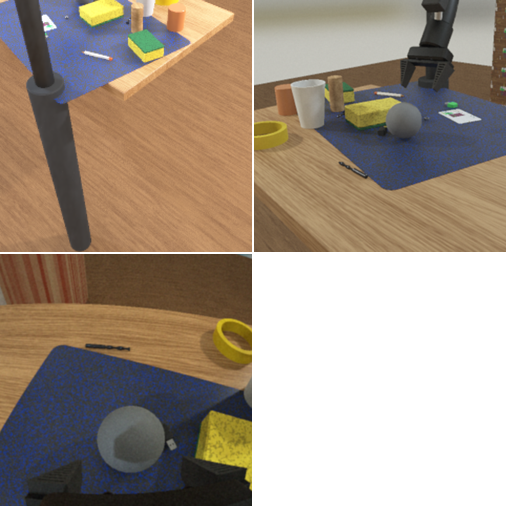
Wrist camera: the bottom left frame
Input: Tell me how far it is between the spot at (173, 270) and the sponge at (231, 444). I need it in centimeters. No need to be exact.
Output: Around 279 cm
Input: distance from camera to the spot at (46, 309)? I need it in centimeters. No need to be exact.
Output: Around 37 cm
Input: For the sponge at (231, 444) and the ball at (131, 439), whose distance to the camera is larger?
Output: The sponge
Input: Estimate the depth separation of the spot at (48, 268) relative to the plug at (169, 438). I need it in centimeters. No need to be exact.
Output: Around 103 cm
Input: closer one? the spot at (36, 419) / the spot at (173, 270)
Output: The spot at (36, 419)
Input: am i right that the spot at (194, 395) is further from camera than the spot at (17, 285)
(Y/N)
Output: N
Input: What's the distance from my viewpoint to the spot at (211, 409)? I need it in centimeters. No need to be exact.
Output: Around 25 cm
